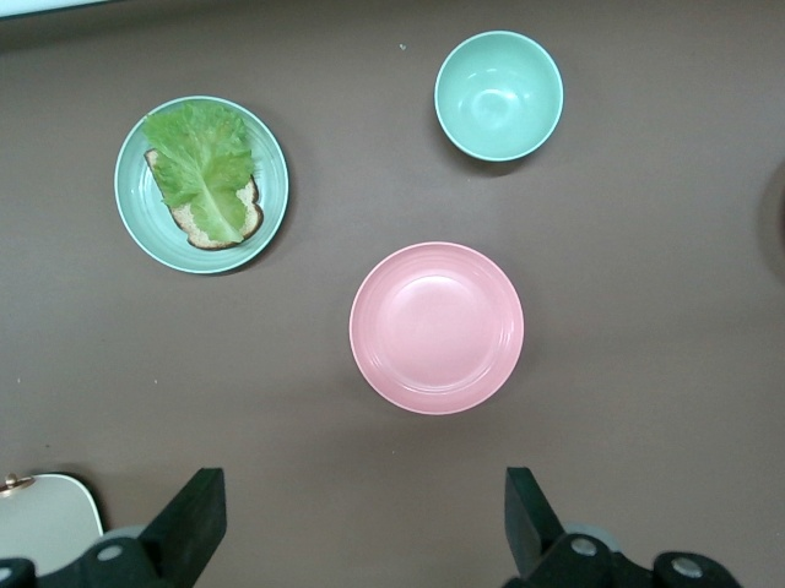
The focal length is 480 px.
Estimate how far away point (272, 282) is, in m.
0.567
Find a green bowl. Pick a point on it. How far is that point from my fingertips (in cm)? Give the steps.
Where the fingertips would meet: at (366, 478), depth ≈ 16.4 cm
Green bowl: at (499, 91), depth ≈ 53.4 cm
Ahead = object depth - fingertip depth = 53.4 - 16.4 = 37.0 cm
Right of the fingertips ≈ 12.7 cm
Down from the fingertips ≈ -29.8 cm
Distance = √(ahead² + right² + down²) = √(37.0² + 12.7² + (-29.8)²) = 49.2 cm
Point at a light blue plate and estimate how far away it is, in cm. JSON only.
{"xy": [145, 214], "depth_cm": 54.8}
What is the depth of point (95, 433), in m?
0.583
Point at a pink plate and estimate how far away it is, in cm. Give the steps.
Pixel: (437, 315)
Edges: (350, 328), (523, 328)
Span in pixels = 523 - 350 = 173 px
Physical span ≈ 19.7 cm
Depth = focal length · physical span / span in pixels = 480 · 19.7 / 173 = 54.7 cm
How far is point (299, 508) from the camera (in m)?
0.584
